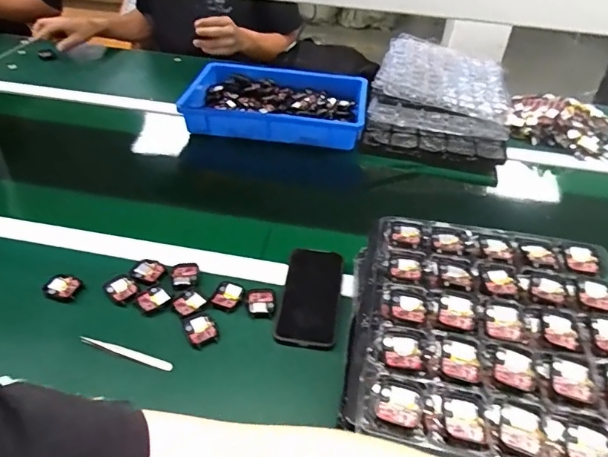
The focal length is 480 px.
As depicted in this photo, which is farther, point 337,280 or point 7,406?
point 337,280

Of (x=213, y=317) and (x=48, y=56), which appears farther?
(x=48, y=56)

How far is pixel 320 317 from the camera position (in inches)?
24.29

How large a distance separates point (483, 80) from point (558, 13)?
612 mm

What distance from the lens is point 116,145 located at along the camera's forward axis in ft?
3.728

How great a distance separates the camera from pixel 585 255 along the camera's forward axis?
1.802 feet

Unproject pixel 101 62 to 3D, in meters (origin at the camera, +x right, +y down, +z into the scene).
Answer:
(-0.572, -0.469, 1.349)

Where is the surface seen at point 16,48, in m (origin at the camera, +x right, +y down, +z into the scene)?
(-0.874, -0.547, 1.449)

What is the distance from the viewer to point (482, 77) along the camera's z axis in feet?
3.366

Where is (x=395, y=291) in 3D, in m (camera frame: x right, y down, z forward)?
(0.097, 0.066, 0.503)

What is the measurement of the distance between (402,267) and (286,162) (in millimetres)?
566

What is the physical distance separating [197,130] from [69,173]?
0.475 metres

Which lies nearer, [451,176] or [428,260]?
[428,260]

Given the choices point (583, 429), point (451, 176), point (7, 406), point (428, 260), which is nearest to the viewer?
point (7, 406)

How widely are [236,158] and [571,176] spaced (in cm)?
73.2

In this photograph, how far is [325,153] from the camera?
3.244 feet

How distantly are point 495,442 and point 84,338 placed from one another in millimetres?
469

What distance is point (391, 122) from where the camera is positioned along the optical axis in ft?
3.207

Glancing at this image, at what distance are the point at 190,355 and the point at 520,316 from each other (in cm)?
37.7

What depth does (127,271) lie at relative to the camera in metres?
0.671

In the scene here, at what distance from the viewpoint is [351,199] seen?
1.063m

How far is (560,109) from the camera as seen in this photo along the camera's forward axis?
981mm

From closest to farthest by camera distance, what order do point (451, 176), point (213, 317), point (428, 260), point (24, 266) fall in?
point (428, 260)
point (213, 317)
point (24, 266)
point (451, 176)
